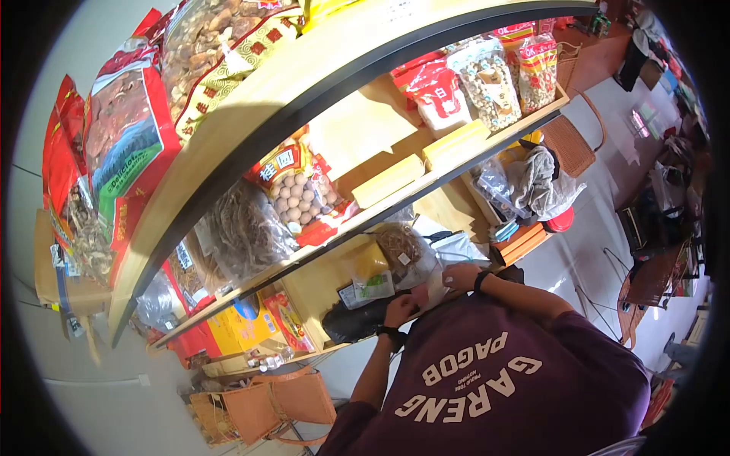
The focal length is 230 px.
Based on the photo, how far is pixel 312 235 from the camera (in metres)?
0.51

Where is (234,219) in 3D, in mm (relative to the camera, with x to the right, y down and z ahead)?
(-306, -9, 493)

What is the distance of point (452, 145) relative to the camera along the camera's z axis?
41.8 cm

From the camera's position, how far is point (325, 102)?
0.20 m

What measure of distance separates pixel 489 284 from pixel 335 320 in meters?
0.65

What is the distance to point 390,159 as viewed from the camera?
1.766ft

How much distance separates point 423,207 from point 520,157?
42.2cm

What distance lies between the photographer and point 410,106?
498mm

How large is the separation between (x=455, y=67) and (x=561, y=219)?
612mm

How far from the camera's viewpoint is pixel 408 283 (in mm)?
887

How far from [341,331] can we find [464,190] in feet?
2.47

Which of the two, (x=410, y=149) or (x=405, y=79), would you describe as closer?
(x=405, y=79)

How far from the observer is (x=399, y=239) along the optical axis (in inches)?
33.89

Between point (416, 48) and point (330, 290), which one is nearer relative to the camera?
point (416, 48)

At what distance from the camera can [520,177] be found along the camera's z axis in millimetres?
586

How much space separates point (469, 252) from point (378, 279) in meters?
0.37

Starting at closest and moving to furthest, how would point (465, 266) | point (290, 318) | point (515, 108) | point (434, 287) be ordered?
1. point (515, 108)
2. point (465, 266)
3. point (434, 287)
4. point (290, 318)

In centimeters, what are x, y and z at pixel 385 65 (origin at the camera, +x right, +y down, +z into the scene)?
(2.0, -14.6, 17.9)

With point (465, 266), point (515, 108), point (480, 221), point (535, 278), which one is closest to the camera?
point (515, 108)

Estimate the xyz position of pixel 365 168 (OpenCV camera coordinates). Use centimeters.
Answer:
(0.4, -13.2, 55.2)

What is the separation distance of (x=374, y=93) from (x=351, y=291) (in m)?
0.74

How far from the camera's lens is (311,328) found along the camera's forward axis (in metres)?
0.96

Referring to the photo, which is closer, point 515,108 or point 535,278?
point 515,108
